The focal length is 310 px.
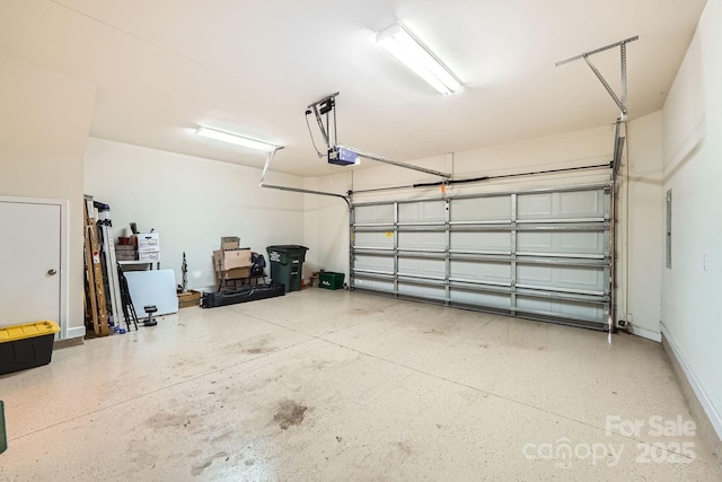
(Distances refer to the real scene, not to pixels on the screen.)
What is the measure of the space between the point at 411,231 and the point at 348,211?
6.01 ft

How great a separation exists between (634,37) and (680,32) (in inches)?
11.3

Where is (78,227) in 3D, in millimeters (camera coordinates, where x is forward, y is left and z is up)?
(3736, 3376, 162)

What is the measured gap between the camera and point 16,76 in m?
2.81

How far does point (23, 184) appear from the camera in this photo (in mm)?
3359

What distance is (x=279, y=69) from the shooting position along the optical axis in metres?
2.87

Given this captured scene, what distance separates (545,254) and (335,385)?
377cm

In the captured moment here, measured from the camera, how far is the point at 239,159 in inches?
247

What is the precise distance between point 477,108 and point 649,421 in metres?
3.27

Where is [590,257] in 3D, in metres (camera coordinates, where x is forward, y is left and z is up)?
(4.34, -3.18, -0.23)

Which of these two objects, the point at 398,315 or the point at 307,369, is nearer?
the point at 307,369

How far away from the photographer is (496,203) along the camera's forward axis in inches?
204

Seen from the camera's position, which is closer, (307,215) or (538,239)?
(538,239)

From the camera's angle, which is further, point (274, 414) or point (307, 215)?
point (307, 215)

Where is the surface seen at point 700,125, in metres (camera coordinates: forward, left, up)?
(2.27, -2.46, 0.84)

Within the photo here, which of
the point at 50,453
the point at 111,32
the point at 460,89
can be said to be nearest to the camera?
the point at 50,453

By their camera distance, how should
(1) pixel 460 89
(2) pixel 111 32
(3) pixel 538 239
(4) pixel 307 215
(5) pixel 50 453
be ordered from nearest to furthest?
1. (5) pixel 50 453
2. (2) pixel 111 32
3. (1) pixel 460 89
4. (3) pixel 538 239
5. (4) pixel 307 215

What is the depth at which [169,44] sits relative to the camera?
2.49 m

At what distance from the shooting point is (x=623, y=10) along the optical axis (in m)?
2.10

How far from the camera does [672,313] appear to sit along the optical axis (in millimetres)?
3111

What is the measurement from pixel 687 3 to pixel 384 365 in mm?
3511

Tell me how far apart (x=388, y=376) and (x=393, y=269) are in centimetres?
378

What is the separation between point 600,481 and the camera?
5.30ft
